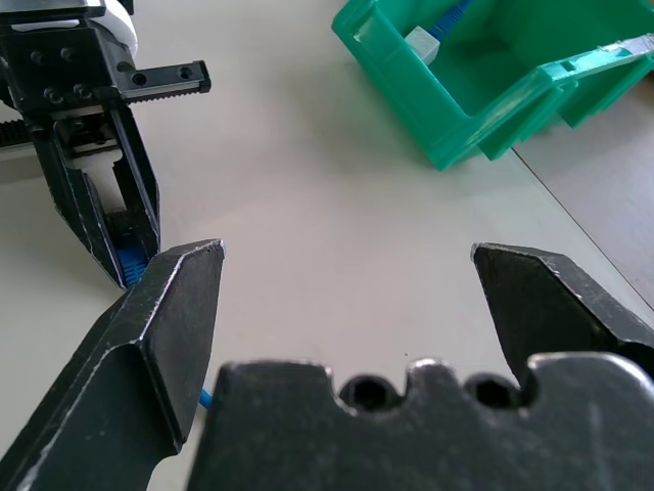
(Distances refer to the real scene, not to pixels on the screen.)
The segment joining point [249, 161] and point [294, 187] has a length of 0.031 m.
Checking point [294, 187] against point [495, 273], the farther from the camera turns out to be point [294, 187].
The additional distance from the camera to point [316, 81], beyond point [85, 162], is 0.077 m.
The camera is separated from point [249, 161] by 0.234 m.
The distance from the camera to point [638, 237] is 0.278 m.
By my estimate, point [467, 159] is 0.279 m from the camera.
